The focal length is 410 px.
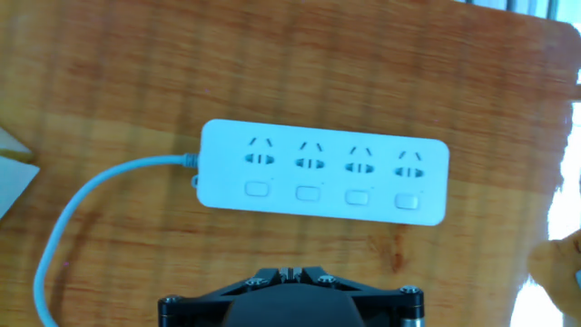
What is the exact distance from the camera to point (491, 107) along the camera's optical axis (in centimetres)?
38.1

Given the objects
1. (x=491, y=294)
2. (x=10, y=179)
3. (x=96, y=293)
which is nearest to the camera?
(x=10, y=179)

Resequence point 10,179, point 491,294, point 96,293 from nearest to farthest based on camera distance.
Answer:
point 10,179, point 96,293, point 491,294

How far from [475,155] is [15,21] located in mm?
426

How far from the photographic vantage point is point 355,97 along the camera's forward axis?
37.3cm

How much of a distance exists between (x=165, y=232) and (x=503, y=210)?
30.6cm

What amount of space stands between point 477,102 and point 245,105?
0.214 meters

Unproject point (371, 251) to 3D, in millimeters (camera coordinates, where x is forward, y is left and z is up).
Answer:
(371, -70, -74)

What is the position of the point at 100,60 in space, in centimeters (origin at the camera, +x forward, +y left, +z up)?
(36.0, 16.9, 9.5)

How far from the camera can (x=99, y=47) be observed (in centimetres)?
36.0

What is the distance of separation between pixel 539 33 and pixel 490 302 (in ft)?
0.834

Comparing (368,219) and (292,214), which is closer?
(368,219)

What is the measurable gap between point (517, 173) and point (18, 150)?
1.430 ft

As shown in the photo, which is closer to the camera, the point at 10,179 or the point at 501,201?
the point at 10,179

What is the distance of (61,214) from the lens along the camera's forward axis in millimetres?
341

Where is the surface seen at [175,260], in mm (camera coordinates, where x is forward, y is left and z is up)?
(359, 103, -79)

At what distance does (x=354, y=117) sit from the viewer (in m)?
0.373

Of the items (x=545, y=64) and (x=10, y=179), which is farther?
(x=545, y=64)

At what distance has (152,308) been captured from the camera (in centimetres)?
35.6

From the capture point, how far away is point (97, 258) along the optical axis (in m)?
0.355

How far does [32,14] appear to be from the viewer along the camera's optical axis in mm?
357

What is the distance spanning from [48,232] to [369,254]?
280 mm

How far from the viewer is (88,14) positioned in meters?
0.360
